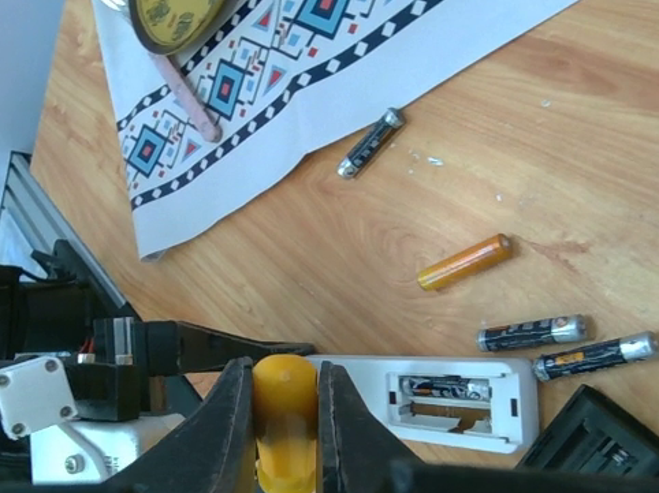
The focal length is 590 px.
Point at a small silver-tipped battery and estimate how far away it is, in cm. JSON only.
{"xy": [388, 124], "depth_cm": 28.1}
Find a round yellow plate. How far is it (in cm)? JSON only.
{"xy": [175, 7], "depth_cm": 42.8}
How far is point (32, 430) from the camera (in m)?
0.18
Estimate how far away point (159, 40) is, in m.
0.43
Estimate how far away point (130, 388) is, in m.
0.20
